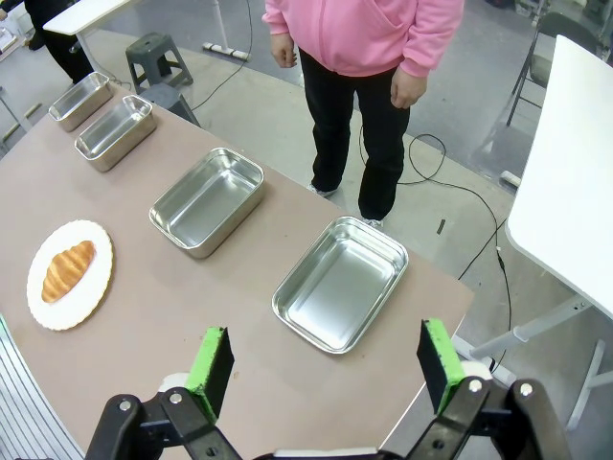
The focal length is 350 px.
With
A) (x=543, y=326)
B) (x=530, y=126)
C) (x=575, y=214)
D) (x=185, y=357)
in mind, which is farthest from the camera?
(x=530, y=126)

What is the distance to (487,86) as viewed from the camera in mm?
2112

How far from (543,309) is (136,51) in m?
2.725

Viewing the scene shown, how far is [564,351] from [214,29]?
3445 mm

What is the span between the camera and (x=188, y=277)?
1.750 feet

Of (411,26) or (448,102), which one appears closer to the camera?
(411,26)

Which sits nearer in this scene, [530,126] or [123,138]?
[123,138]

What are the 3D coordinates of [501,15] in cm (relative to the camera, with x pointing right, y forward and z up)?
(213.6, 279.7, 243.2)

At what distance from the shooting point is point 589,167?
62.6 centimetres

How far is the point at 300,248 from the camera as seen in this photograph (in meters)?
0.548

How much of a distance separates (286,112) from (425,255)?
120.1cm

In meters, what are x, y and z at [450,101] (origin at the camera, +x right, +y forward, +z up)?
(0.952, 2.031, 0.902)

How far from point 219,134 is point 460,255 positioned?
4.950ft

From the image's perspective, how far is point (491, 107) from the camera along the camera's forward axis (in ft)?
6.560

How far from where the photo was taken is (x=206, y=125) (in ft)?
6.682

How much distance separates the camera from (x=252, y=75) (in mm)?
2253

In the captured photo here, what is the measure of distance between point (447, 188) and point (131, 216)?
1.533 meters

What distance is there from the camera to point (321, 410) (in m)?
0.429

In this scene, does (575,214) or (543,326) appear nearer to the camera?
(575,214)

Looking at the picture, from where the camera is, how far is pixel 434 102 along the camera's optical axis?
6.654 ft

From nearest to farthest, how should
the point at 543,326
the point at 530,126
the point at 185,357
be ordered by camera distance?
the point at 185,357, the point at 543,326, the point at 530,126

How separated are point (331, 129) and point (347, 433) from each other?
1.081 m

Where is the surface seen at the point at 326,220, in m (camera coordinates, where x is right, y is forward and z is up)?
(0.032, 0.570, 0.027)
